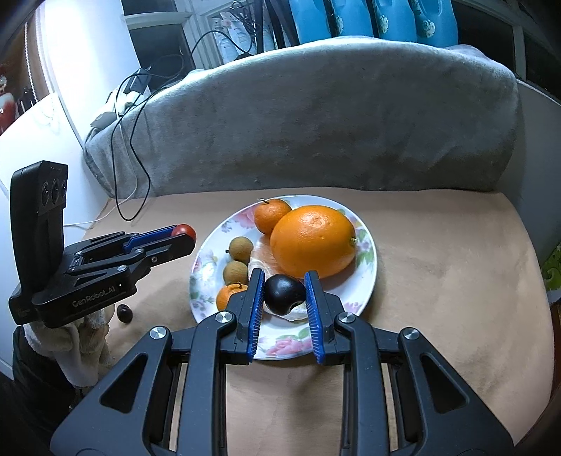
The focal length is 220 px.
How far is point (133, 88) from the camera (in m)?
0.31
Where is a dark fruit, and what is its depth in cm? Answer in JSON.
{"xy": [284, 294], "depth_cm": 10.9}
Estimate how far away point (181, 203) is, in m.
0.36
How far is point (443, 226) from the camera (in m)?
0.20
